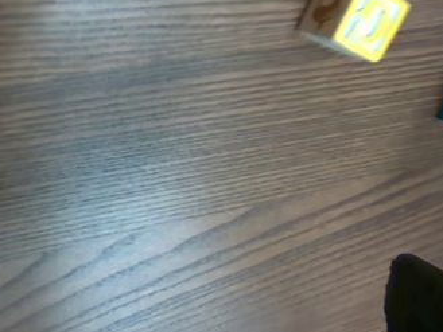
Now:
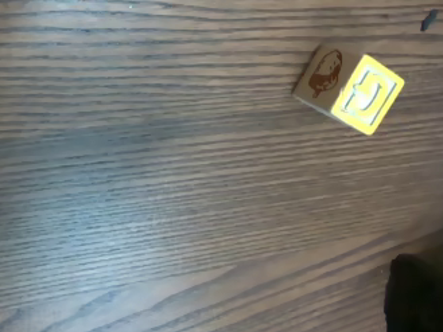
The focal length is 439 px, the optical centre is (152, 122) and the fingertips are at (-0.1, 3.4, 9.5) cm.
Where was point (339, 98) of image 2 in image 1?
[341, 25]
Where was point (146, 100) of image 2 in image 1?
[152, 40]
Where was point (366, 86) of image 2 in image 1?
[369, 11]
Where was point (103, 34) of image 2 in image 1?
out of view
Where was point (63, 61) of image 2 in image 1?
[69, 5]
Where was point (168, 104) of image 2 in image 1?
[174, 44]
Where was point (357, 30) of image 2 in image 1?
out of view
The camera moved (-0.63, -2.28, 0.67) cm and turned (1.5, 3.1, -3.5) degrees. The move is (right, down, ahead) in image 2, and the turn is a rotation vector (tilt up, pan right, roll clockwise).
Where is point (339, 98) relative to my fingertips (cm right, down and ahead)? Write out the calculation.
Match in image 1: (341, 25)
Lens distortion: small
Without the rotation = (341, 25) rotated by (-1.5, -3.1, 3.5) degrees = (318, 50)
Shift in y = 50 − 98 = -48 px
Pixels from centre = 50 − 122 = -72 px
Depth = (focal length × move down − pixels from centre × move ahead) / shift = (439 × (-2.28) − (-72) × 0.67) / (-48) = (-1000.92 − (-48.24)) / (-48) = -952.68 / (-48) = 19.8 cm
Right of the camera = (x − centre x) × depth / focal length = (339 − 152) × 19.8 / 439 = 8.4 cm
Down from the camera = (y − centre y) × depth / focal length = (98 − 122) × 19.8 / 439 = -1.1 cm
Offset = (right, down, depth) − fingertips = (8.4, -1.1, 19.8) − (-0.1, 3.4, 9.5) = (8.5, -4.5, 10.3) cm
Between the fingers? no
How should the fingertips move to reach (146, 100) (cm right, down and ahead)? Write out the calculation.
Match in image 1: (152, 40)
Lens distortion: small
Without the rotation = (152, 40) rotated by (-1.5, -3.1, 3.5) degrees = (133, 51)
Shift in y = 51 − 100 = -49 px
Pixels from centre = 51 − 122 = -71 px
Depth = (focal length × move down − pixels from centre × move ahead) / shift = (439 × (-2.28) − (-71) × 0.67) / (-49) = (-1000.92 − (-47.57)) / (-49) = -953.35 / (-49) = 19.5 cm
Right of the camera = (x − centre x) × depth / focal length = (146 − 152) × 19.5 / 439 = -0.3 cm
Down from the camera = (y − centre y) × depth / focal length = (100 − 122) × 19.5 / 439 = -1.0 cm
Offset = (right, down, depth) − fingertips = (-0.3, -1.0, 19.5) − (-0.1, 3.4, 9.5) = (-0.2, -4.4, 10.0) cm
Between the fingers? no
